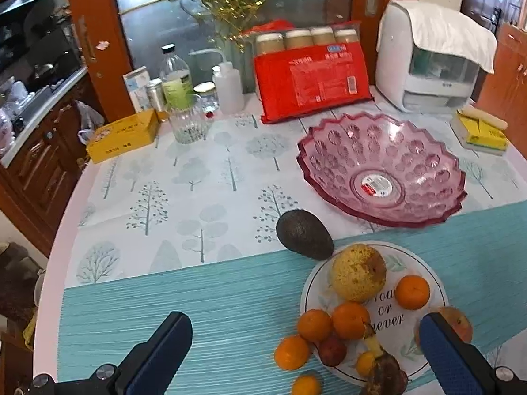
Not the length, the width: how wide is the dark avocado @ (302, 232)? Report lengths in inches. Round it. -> 2 inches
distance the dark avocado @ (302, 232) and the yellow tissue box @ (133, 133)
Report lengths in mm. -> 484 millimetres
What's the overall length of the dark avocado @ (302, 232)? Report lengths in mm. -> 79 millimetres
